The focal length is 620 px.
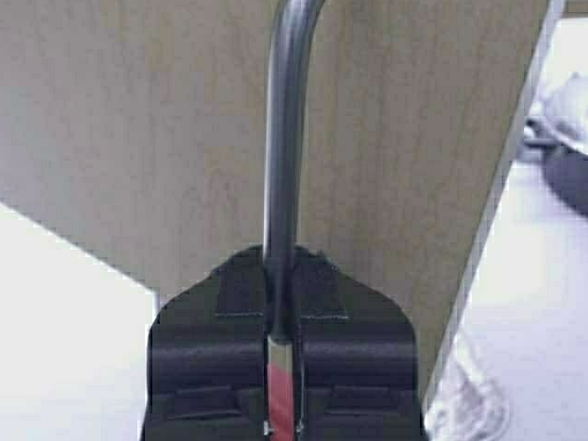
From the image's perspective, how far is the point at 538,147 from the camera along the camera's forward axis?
31.66 inches

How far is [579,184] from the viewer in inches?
31.03

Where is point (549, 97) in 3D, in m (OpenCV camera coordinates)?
(0.339, -0.163, 0.825)

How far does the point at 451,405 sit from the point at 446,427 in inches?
1.07

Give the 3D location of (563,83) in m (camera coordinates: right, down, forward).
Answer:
(0.370, -0.189, 0.854)

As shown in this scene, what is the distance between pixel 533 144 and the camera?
80.5cm

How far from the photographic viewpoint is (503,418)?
594 mm

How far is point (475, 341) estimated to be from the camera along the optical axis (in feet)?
2.19

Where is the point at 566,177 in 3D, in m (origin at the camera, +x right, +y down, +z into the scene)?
(0.352, -0.055, 0.801)

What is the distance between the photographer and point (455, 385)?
62.0 cm

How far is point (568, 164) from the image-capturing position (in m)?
0.79

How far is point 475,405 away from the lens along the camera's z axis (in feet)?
1.98

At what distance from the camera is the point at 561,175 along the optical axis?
805mm
